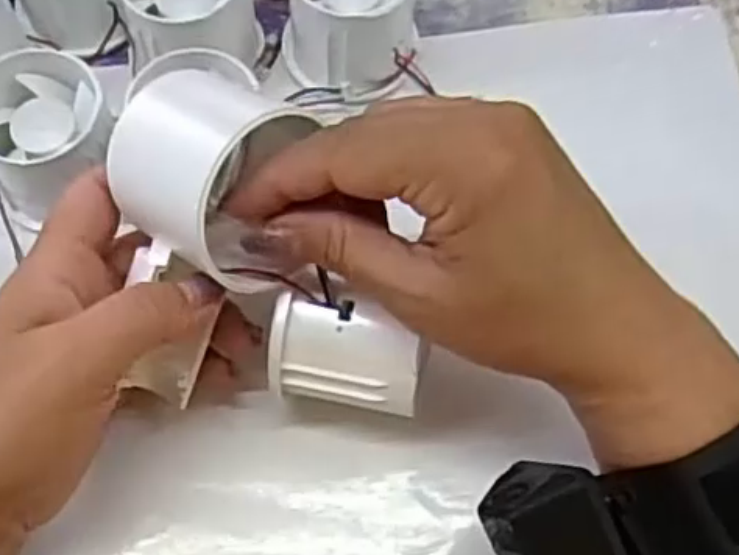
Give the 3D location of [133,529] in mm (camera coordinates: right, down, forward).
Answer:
(-87, 92, 324)

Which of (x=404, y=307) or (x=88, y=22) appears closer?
(x=404, y=307)

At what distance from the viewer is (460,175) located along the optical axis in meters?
0.247

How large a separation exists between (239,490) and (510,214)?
154 millimetres

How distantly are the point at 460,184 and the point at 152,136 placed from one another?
0.111m

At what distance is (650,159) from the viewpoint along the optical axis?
1.319ft

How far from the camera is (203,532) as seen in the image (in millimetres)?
326

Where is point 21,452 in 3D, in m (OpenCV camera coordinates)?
(-0.102, 0.051, 0.258)

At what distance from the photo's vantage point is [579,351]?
0.259 metres

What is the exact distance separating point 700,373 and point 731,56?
0.197m

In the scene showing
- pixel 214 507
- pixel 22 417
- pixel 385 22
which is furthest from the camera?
pixel 385 22

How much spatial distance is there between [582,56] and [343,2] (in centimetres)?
11.0

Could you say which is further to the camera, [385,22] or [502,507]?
[385,22]

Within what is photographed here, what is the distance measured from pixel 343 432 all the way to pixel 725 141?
204mm

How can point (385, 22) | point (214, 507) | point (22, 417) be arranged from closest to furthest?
1. point (22, 417)
2. point (214, 507)
3. point (385, 22)

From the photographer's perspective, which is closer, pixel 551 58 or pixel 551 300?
pixel 551 300

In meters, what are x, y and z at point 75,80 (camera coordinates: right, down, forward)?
(-0.115, -0.077, 0.359)

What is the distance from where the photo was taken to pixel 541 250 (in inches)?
10.00

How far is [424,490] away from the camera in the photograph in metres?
0.333

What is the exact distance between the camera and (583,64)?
412mm

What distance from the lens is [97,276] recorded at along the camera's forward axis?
29.6 centimetres

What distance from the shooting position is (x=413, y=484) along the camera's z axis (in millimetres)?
335

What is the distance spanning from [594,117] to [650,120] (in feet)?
0.077
